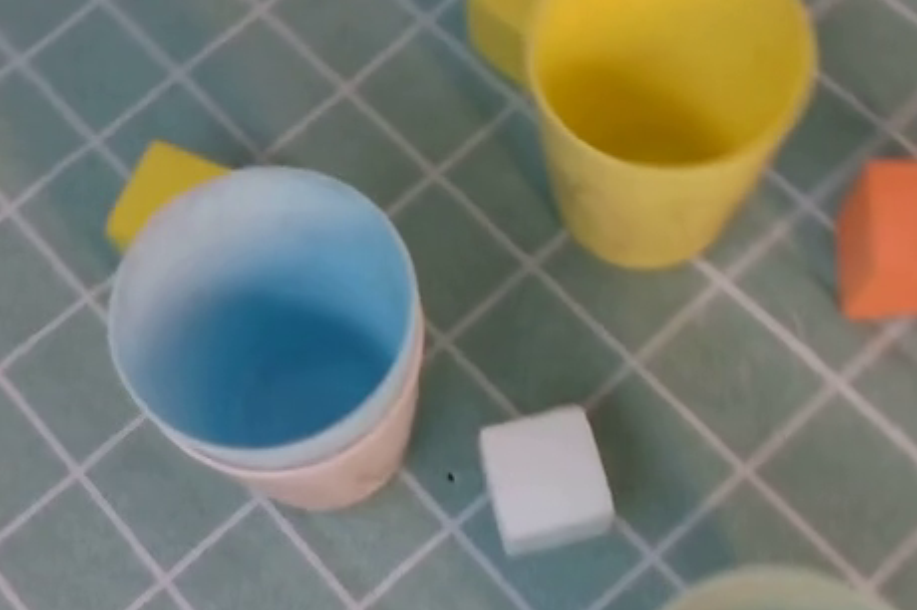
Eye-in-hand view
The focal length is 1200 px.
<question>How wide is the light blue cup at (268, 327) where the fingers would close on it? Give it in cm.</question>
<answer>7.5</answer>
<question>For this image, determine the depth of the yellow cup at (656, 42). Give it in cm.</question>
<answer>38.8</answer>
